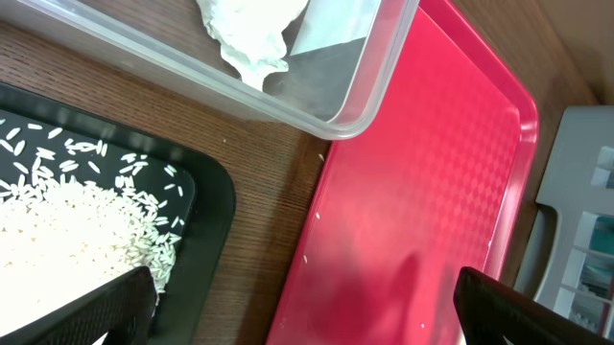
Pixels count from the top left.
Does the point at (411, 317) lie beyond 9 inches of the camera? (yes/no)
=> Yes.
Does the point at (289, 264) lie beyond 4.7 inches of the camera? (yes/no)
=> Yes.
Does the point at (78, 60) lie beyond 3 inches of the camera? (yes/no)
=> Yes.
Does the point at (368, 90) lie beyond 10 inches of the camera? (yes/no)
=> No.
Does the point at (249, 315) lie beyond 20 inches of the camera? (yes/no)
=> No.
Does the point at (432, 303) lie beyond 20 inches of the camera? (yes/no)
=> No.
